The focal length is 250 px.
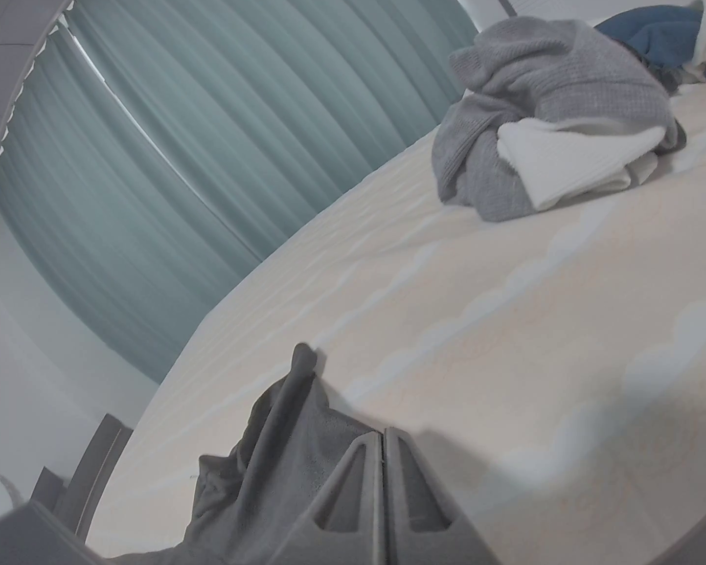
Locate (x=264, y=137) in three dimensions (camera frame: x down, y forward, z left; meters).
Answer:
(-0.719, 1.150, 0.444)

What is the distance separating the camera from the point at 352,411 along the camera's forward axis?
126 mm

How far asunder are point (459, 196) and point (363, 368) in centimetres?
17.6

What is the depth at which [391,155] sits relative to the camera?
1.22 m

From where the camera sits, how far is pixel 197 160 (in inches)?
46.05

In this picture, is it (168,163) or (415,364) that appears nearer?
(415,364)

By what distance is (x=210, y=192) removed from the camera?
4.101 feet

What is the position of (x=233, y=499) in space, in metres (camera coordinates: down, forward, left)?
(0.124, 0.110, 0.073)

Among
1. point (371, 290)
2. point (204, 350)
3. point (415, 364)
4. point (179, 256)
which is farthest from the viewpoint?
point (179, 256)

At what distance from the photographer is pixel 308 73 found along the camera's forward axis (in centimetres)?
102.2

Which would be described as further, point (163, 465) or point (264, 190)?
point (264, 190)

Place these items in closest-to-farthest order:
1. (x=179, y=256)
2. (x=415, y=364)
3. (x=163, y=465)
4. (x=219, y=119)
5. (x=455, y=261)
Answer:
(x=415, y=364) → (x=455, y=261) → (x=163, y=465) → (x=219, y=119) → (x=179, y=256)

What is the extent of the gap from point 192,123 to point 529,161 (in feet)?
5.02

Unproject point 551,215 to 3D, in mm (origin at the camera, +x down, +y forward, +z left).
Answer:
(-43, 124, -118)

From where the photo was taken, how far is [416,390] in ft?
0.36

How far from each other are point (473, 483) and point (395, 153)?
1.37m

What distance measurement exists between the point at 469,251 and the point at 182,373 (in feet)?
2.36

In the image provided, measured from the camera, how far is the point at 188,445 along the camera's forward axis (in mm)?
237

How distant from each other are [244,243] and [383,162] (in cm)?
87.0

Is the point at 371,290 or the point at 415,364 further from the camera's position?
the point at 371,290

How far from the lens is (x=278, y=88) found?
41.22 inches

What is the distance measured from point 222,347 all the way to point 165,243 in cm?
131.8

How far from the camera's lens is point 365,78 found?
1045mm
